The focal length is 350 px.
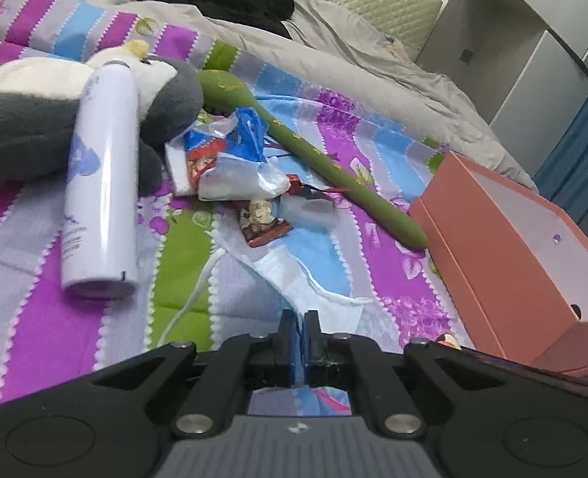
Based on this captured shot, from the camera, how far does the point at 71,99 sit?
0.253m

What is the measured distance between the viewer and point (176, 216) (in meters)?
0.331

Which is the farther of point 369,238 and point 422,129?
point 422,129

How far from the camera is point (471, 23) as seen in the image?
1.758 metres

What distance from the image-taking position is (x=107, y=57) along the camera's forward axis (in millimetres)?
308

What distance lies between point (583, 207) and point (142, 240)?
260.1 centimetres

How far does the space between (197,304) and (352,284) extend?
6.13 inches

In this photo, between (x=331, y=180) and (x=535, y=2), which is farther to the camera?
(x=535, y=2)

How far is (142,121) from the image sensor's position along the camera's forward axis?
1.087 feet

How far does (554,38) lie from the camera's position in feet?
4.577

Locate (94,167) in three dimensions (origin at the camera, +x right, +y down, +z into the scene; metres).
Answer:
(-0.147, -0.053, 0.227)

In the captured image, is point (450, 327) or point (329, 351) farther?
point (450, 327)

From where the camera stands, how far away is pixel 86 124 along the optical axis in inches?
9.43

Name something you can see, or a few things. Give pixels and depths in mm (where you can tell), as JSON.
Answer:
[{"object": "pink box", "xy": [532, 261], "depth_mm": 295}, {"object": "white spray can", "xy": [100, 186], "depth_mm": 226}, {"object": "pale blue face mask", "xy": [301, 280]}, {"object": "long green plush snake", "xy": [312, 152], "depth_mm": 484}]

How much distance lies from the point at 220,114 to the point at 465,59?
84.78 inches

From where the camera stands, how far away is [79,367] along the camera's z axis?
185mm

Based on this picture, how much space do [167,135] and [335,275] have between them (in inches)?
9.30

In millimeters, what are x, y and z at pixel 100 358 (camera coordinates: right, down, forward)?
(-126, 78, 197)
